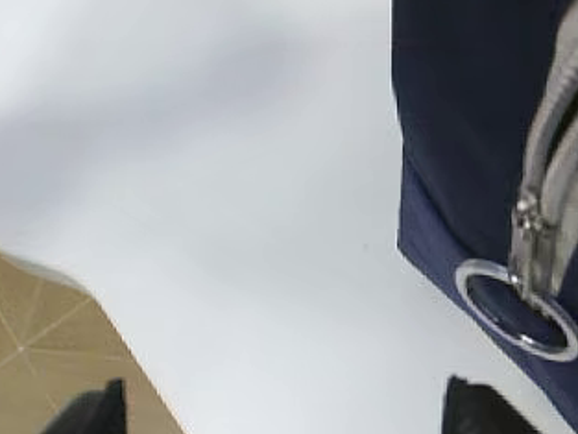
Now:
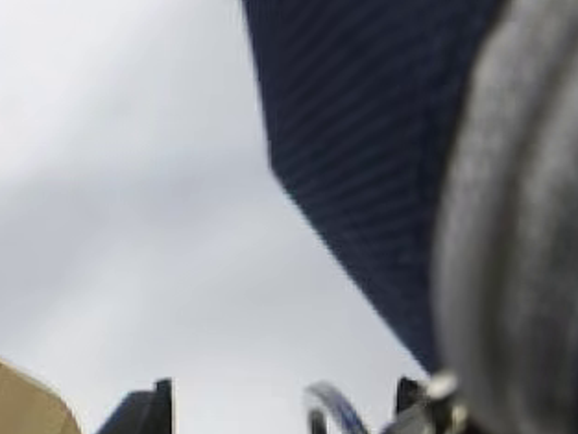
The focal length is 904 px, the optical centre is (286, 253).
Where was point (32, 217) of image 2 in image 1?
[21, 145]
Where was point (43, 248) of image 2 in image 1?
[37, 171]
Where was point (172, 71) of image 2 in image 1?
[128, 22]
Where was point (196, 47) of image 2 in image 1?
[146, 2]
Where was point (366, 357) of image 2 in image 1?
[319, 242]
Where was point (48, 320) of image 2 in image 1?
[54, 228]
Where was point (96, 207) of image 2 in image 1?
[80, 137]
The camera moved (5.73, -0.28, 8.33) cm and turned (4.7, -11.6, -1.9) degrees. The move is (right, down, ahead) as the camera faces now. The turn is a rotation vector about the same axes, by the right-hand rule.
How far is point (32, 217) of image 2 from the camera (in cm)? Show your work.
Match in image 1: (21, 145)
Lens distortion: small
With the camera's turn undone = (21, 145) rotated by (-4.7, 11.6, 1.9) degrees = (215, 217)
Disparity in x = 215 - 32 = 183 px
Pixels from centre = 215 - 286 = -71 px
Depth = (focal length * move right - pixels from centre * move ahead) / disparity = (904 * 5.73 - (-71) * 8.33) / 183 = (5179.92 - (-591.43)) / 183 = 5771.35 / 183 = 31.5 cm
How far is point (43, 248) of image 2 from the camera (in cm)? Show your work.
Match in image 1: (37, 171)
Lens distortion: small
With the camera's turn undone = (37, 171) rotated by (-4.7, 11.6, 1.9) degrees = (228, 242)
Disparity in x = 228 - 43 = 185 px
Pixels from centre = 228 - 286 = -58 px
Depth = (focal length * move right - pixels from centre * move ahead) / disparity = (904 * 5.73 - (-58) * 8.33) / 185 = (5179.92 - (-483.14)) / 185 = 5663.06 / 185 = 30.6 cm
